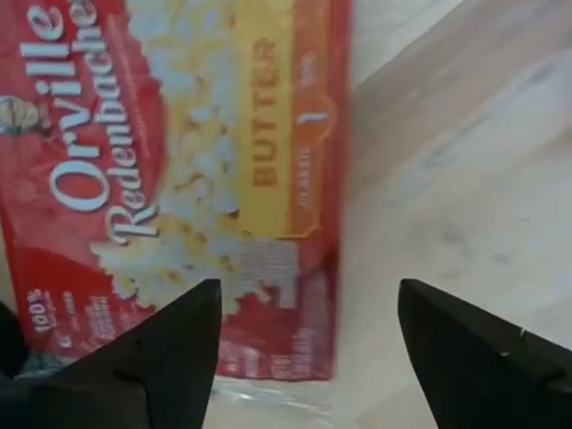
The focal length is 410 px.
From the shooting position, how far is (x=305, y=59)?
10.5 centimetres

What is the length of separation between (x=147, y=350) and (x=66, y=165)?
0.252ft

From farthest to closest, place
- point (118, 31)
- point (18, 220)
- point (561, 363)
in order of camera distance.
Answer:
point (18, 220) > point (118, 31) > point (561, 363)

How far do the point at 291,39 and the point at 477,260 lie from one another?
0.096 metres

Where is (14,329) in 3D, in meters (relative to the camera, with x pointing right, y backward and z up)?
(-0.099, -0.144, -0.042)

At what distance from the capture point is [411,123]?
12.9cm

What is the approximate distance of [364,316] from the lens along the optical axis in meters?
0.152

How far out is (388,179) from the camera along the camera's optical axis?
13.5 centimetres

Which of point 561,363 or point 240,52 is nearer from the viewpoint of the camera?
point 561,363

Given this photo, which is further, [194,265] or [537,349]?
[194,265]

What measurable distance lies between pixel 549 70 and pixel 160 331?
128 mm

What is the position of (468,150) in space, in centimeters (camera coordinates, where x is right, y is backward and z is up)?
(5.7, -13.1, 2.0)

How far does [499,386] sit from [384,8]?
10.2 cm

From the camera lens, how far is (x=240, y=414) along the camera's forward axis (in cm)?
17.0

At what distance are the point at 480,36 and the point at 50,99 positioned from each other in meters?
0.124

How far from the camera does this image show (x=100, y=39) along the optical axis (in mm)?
106

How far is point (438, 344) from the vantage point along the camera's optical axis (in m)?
0.086

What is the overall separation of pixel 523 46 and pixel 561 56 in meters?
0.011

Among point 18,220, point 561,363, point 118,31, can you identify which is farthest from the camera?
point 18,220

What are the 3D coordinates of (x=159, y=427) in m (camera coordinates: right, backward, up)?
(-0.020, -0.062, -0.033)

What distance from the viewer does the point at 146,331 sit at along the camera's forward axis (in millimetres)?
72

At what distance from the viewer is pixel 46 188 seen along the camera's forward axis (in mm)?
121

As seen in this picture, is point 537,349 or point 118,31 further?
point 118,31
